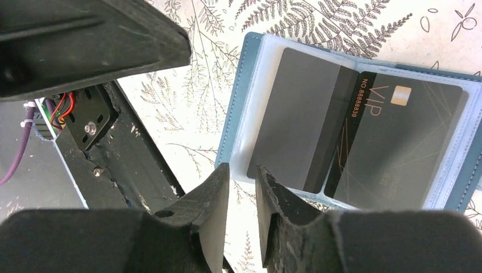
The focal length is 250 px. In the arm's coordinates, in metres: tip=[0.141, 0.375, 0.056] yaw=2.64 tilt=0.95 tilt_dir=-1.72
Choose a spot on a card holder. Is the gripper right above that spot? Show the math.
Card holder: at (464, 185)
Going straight down, the gripper lands at: (243, 169)
Error right in the image: about 0.119 m
Error up in the image: about -0.009 m
Image right, in the arm's axes = (cos(yaw), sin(yaw)) = (cos(2.64), sin(2.64)) = (-0.877, 0.481)
Image up, in the arm's axes = (-sin(yaw), cos(yaw)) = (-0.481, -0.877)
Move = error right * image right + error up * image up = 0.119 * (-0.877, 0.481) + (-0.009) * (-0.481, -0.877) = (-0.100, 0.065) m
Goal = tip + move = (0.141, 0.375) + (-0.100, 0.065) = (0.041, 0.440) m
Distance to move = sqrt((-0.100)^2 + 0.065^2) = 0.119 m
Lined up (within 0.02 m)? 0.119 >= 0.02, so no
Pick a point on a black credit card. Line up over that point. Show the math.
Black credit card: at (401, 121)
Going straight down, the gripper lands at: (243, 169)
Error right in the image: about 0.086 m
Error up in the image: about 0.028 m
Image right, in the arm's axes = (cos(yaw), sin(yaw)) = (cos(2.64), sin(2.64)) = (-0.877, 0.481)
Image up, in the arm's axes = (-sin(yaw), cos(yaw)) = (-0.481, -0.877)
Move = error right * image right + error up * image up = 0.086 * (-0.877, 0.481) + 0.028 * (-0.481, -0.877) = (-0.089, 0.017) m
Goal = tip + move = (0.141, 0.375) + (-0.089, 0.017) = (0.052, 0.392) m
Distance to move = sqrt((-0.089)^2 + 0.017^2) = 0.091 m
Lined up before moving (within 0.02 m)? 0.091 >= 0.02, so no
